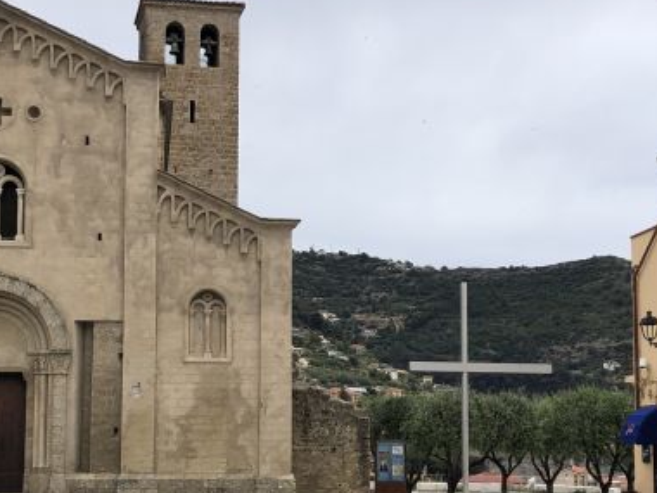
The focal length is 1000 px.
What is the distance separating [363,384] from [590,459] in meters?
28.4

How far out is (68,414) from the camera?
2267 cm

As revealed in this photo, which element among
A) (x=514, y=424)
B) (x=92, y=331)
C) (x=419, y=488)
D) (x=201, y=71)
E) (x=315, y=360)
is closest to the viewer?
(x=92, y=331)

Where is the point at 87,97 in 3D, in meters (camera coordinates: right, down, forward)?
(-5.84, -3.60, 24.09)

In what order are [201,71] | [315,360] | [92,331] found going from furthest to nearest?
[315,360] > [201,71] > [92,331]

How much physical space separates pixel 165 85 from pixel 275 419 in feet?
50.5

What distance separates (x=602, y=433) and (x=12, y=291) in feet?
95.7

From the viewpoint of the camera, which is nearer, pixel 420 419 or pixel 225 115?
pixel 225 115

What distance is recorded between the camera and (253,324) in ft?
77.6

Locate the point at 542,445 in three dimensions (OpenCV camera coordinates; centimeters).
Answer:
(949, 891, 4531)

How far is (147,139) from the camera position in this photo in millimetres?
24001

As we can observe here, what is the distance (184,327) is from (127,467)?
3.53m

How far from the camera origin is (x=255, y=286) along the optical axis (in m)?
23.9

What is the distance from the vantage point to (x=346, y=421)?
81.3 ft

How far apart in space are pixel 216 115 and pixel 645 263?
1608 centimetres

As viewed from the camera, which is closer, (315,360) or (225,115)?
(225,115)

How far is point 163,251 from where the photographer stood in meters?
23.6

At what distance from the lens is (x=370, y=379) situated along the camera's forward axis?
242 ft

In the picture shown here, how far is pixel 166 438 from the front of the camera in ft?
74.6

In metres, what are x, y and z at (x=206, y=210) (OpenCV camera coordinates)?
(-2.93, -0.87, 23.93)

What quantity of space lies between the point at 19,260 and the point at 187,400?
516 centimetres

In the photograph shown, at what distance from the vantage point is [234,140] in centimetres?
3508

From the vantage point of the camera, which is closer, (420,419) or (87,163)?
(87,163)
